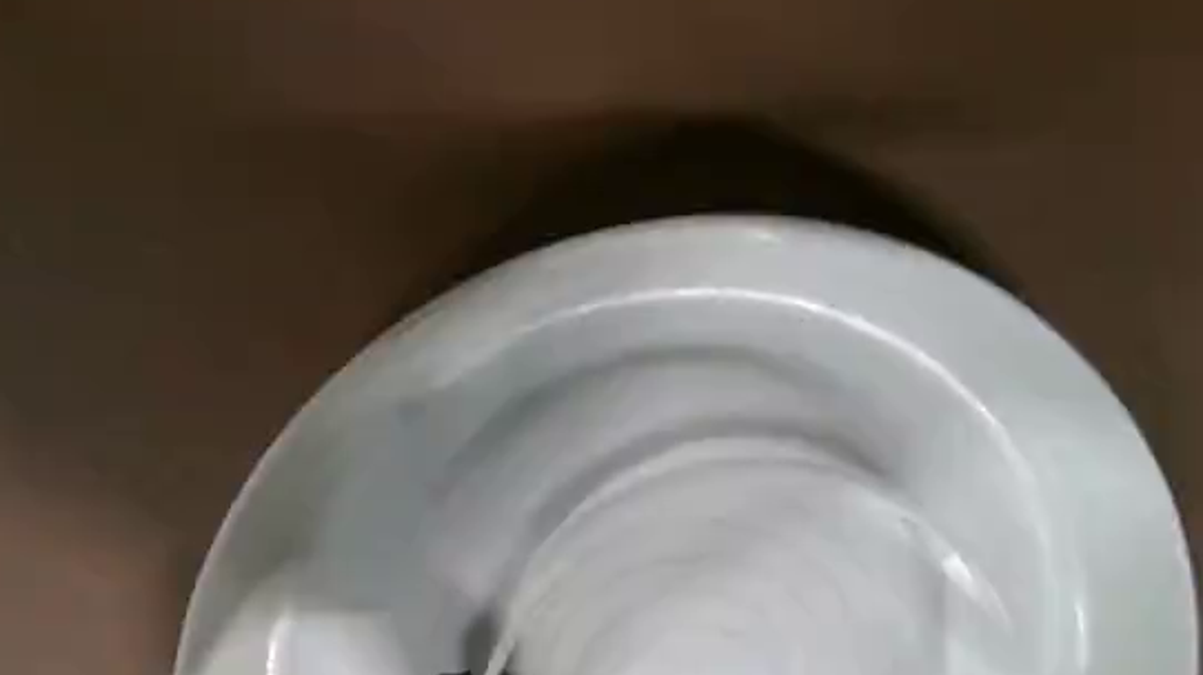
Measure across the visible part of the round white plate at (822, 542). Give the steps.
True size ~ 17.1 cm
Edges: (253, 477), (1194, 631)
Apparent size = sqrt((1194 - 253)**2 + (631 - 477)**2) = 954 px
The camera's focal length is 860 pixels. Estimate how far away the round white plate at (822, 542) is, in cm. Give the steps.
Depth = focal length * true size / apparent size = 860 * 17.1 / 954 = 15.4 cm
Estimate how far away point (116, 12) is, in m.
0.14
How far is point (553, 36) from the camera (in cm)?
14.3
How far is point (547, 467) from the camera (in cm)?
15.6
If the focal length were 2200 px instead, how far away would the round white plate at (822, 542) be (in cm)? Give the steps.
Depth = focal length * true size / apparent size = 2200 * 17.1 / 954 = 39.4 cm
